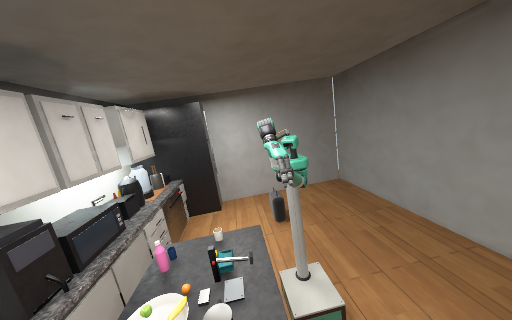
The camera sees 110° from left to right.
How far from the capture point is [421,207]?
2.982 m

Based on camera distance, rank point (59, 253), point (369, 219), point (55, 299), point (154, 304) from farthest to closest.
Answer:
point (369, 219) → point (59, 253) → point (55, 299) → point (154, 304)

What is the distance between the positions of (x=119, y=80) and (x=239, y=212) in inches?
125.97

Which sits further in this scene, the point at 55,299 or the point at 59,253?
the point at 59,253

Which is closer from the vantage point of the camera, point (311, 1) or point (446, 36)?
point (311, 1)

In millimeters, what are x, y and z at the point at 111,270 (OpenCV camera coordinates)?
(-1338, 1023, 1687)

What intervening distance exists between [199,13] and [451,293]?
11.124 ft

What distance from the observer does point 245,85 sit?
413.8 centimetres

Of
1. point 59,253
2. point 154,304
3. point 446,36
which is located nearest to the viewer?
point 154,304

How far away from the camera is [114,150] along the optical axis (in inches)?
95.58

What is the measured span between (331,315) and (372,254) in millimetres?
1221

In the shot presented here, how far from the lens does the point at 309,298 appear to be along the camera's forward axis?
1.661 meters

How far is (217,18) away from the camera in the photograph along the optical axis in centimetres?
145.5

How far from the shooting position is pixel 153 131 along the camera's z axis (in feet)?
12.725

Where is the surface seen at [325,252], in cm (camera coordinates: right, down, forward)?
(98.2, 130.6, 257.2)

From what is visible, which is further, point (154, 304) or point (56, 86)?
point (56, 86)

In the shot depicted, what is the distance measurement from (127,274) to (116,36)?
87.19 inches

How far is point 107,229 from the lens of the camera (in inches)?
72.43

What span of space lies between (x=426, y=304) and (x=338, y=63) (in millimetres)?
3678

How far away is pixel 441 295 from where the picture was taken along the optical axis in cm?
179.1

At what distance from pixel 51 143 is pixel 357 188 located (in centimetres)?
518.2

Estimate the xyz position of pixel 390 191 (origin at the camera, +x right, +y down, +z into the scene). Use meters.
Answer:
(2.622, 0.614, 3.551)

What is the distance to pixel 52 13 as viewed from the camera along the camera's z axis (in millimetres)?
1133
